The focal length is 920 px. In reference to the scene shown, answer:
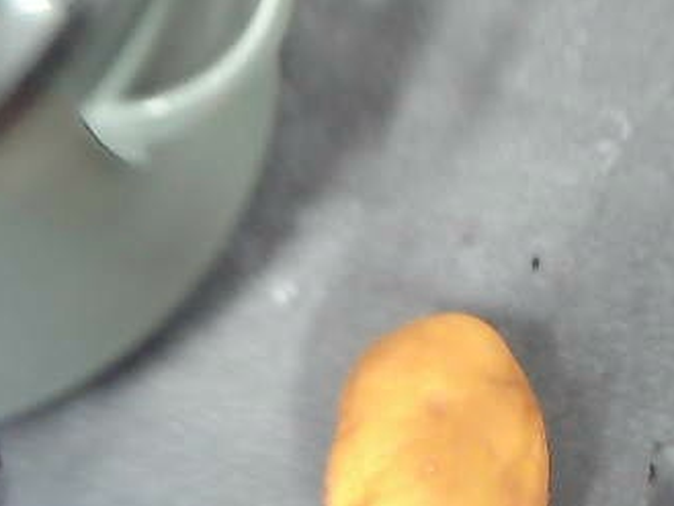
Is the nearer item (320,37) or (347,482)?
(347,482)

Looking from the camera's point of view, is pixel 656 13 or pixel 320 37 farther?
pixel 320 37

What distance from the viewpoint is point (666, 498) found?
0.104 meters

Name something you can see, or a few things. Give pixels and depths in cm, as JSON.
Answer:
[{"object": "potato", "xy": [439, 486], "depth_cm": 23.3}]

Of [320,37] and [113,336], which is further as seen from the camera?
[320,37]

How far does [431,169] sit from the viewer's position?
33.0 cm

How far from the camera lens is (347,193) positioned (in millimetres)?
333

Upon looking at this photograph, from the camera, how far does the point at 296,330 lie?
1.044ft

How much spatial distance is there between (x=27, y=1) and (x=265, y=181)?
126 millimetres

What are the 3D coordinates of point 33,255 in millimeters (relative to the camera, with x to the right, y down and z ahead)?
(-77, 1, 235)

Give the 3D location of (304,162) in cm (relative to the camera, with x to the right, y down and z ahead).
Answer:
(-1.2, -3.3, 34.1)

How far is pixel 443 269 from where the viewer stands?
0.315m

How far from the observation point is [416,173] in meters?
0.331

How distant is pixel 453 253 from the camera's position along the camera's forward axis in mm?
317

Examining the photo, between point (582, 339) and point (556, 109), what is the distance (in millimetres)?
84

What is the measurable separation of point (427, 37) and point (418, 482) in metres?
0.181

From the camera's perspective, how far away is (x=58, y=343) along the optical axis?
0.271 m

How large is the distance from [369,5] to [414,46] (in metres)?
0.027
